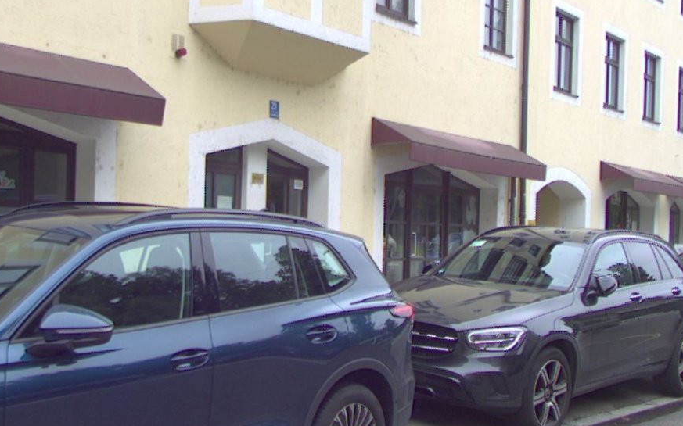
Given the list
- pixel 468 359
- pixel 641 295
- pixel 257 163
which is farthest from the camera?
pixel 257 163

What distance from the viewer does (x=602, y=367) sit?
7.07 meters

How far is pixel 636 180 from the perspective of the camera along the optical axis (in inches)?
892

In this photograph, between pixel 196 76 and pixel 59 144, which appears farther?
pixel 196 76

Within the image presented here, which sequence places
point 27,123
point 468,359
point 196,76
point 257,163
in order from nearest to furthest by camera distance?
point 468,359 → point 27,123 → point 196,76 → point 257,163

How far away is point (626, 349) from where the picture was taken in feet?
24.2

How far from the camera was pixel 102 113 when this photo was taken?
8.26m

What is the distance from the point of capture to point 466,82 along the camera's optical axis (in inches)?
626

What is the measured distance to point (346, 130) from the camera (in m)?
12.9

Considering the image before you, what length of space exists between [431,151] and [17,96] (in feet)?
25.3

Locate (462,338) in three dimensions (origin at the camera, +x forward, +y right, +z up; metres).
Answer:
(6.19, 0.90, -0.93)

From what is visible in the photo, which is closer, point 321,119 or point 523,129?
point 321,119

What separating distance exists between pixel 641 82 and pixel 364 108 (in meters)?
12.3

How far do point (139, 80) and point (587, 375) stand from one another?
5.66 m

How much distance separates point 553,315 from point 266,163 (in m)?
6.31

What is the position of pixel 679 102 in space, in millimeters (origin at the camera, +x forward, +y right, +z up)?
(25161, 9725, 3096)

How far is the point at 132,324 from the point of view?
3.32 metres

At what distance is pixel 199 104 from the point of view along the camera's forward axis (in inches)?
410

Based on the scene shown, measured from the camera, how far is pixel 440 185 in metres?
15.9

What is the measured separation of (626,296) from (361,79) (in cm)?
674

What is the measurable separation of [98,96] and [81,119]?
2.86 ft

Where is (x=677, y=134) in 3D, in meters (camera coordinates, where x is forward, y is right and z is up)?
(25.10, 9.67, 2.21)

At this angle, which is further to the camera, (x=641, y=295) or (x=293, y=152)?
(x=293, y=152)
